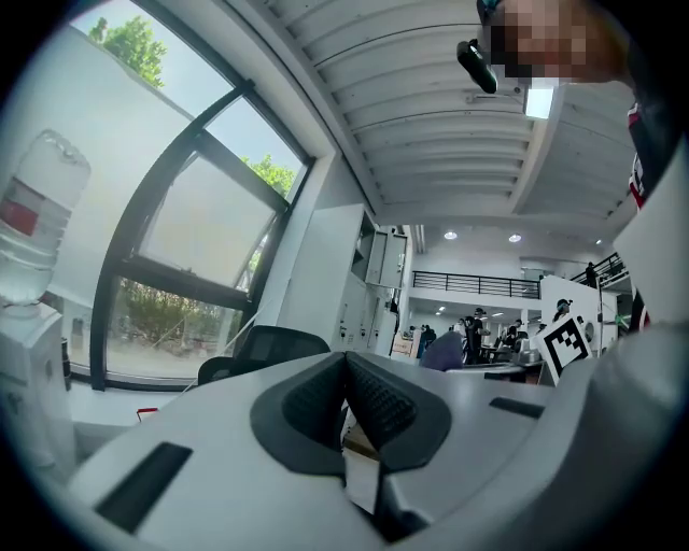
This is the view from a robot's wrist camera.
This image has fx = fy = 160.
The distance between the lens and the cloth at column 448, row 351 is 0.205 metres.
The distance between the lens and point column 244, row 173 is 1.005 metres.
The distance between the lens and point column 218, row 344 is 1.012 metres.
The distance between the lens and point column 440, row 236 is 6.909 metres.
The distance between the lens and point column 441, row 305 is 6.695 metres.
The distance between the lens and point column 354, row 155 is 1.599 metres.
